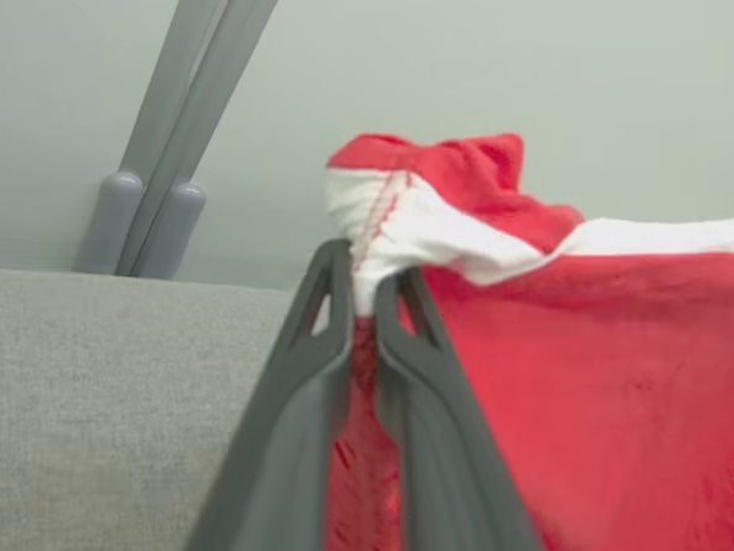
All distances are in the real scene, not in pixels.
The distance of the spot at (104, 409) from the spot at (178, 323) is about 7.5 centimeters.
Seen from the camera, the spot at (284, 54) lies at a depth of 55.6 centimeters.
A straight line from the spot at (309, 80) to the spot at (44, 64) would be 24.1 centimeters long.
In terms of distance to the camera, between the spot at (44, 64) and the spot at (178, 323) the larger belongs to the spot at (44, 64).
